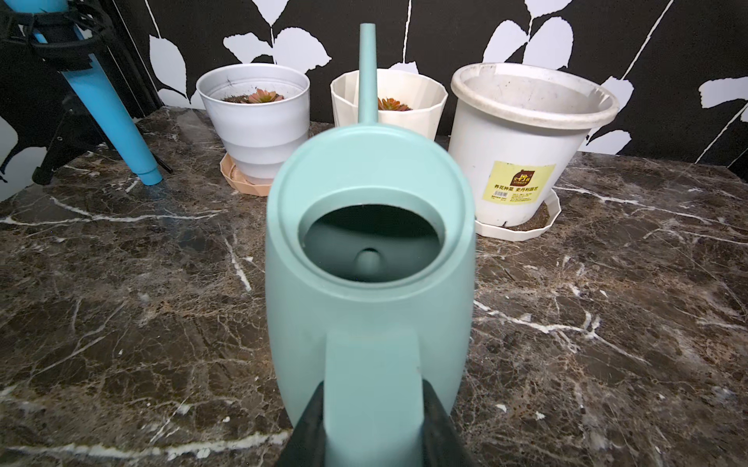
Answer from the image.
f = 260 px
Input: Align with the ribbed cream pot at column 413, row 121: left or right?
Output: Right.
Input: If the gripper moves 0.4 meters in the direction it points, is it still short of the ribbed cream pot at column 413, row 121, or not? (Y/N)
Output: N.
